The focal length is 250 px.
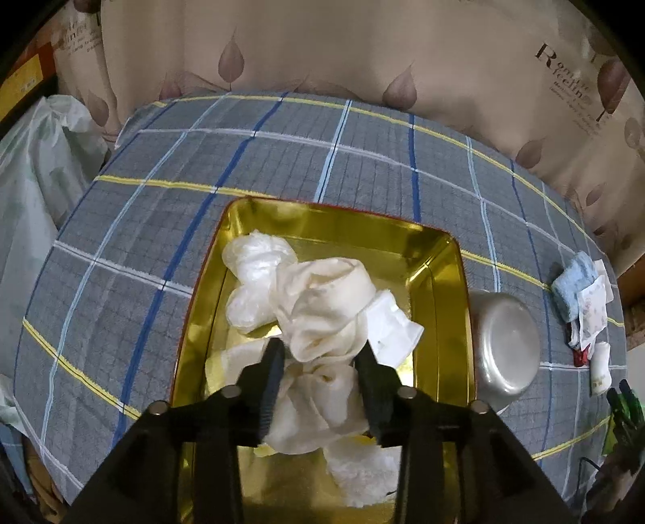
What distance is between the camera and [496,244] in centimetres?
24.1

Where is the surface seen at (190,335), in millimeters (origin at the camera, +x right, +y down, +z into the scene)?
(-72, 32, 123)

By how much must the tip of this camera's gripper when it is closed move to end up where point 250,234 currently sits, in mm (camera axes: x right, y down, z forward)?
(-48, -66, 41)

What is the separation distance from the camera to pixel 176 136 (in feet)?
0.858

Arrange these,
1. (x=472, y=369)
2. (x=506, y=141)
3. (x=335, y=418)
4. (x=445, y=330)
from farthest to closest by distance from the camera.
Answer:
1. (x=506, y=141)
2. (x=445, y=330)
3. (x=472, y=369)
4. (x=335, y=418)

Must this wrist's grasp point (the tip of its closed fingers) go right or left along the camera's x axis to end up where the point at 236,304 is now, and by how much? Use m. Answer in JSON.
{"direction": "left", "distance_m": 0.050}

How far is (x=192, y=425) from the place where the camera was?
0.067 meters

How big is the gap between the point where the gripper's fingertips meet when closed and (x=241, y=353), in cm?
4.9

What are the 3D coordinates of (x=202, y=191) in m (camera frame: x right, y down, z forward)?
(-0.117, -0.088, 0.222)

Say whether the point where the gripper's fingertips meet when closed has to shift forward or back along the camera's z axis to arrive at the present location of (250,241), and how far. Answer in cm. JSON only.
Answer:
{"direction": "forward", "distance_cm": 3.5}

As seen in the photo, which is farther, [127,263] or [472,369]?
[127,263]

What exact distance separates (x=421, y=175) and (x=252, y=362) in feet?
0.906

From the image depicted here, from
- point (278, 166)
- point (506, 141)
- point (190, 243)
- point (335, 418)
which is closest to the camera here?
point (335, 418)

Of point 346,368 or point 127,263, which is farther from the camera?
point 127,263

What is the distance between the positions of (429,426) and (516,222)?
0.353m

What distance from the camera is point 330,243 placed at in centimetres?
20.4

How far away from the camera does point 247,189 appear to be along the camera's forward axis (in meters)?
0.227

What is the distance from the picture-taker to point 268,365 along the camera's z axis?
0.315 ft

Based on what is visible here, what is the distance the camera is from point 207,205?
214mm

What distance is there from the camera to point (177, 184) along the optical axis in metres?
0.224

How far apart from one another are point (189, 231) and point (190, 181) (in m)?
0.070

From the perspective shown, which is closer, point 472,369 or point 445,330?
point 472,369

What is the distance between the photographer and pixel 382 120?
0.308m

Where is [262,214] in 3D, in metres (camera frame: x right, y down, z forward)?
(-0.041, -0.047, 0.175)

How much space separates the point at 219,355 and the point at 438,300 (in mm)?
165

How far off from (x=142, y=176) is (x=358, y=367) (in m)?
0.308

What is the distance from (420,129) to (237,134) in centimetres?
26.9
